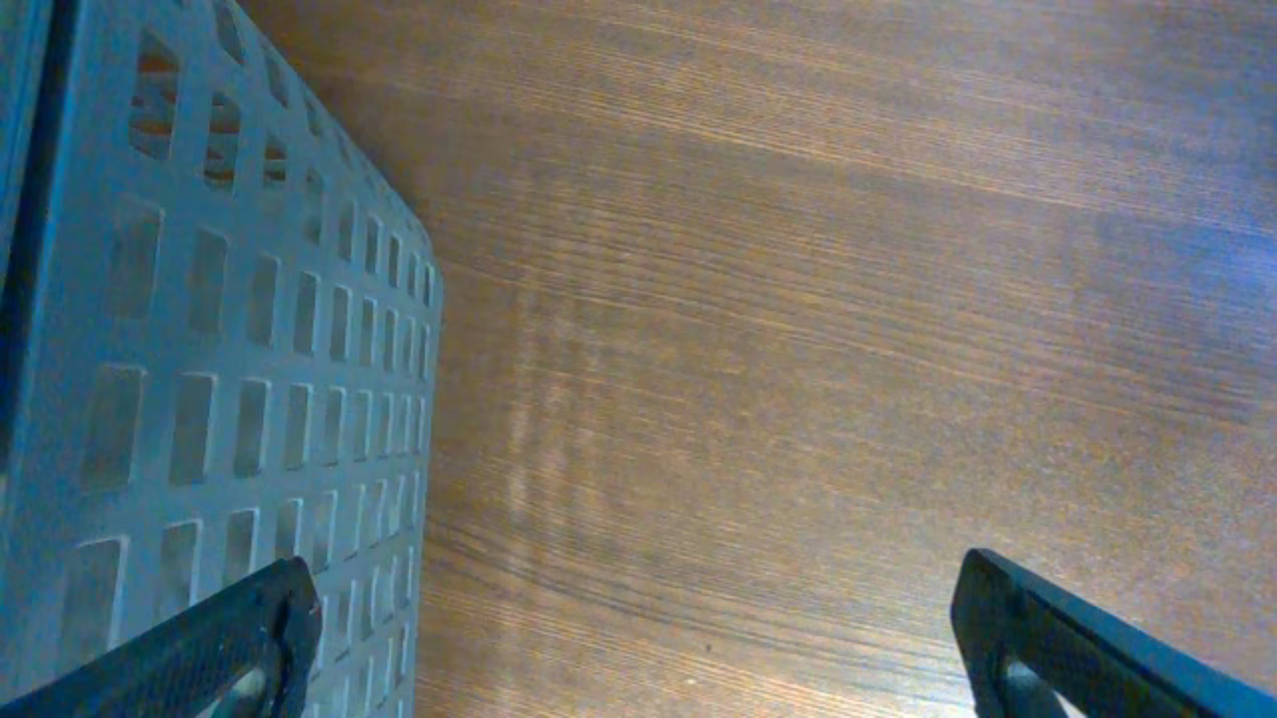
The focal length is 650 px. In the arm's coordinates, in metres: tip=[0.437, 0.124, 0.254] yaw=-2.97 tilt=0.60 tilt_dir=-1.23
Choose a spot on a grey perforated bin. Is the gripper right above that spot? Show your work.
Grey perforated bin: at (220, 389)
Going straight down, the gripper lands at: (691, 486)
Error right in the picture ~ -0.115 m
Error up in the picture ~ 0.034 m
Picture right, in the arm's axes = (cos(yaw), sin(yaw)) = (cos(-2.97), sin(-2.97)) = (-0.985, -0.171)
Picture up, in the arm's axes = (-sin(yaw), cos(yaw)) = (0.171, -0.985)
Move = error right * picture right + error up * picture up = -0.115 * (-0.985, -0.171) + 0.034 * (0.171, -0.985) = (0.119, -0.014) m
Target = tip + move = (0.437, 0.124) + (0.119, -0.014) = (0.556, 0.110) m
Length of the move = sqrt(0.119**2 + (-0.014)**2) = 0.120 m
Lined up (within 0.02 m)? 0.120 >= 0.02, so no
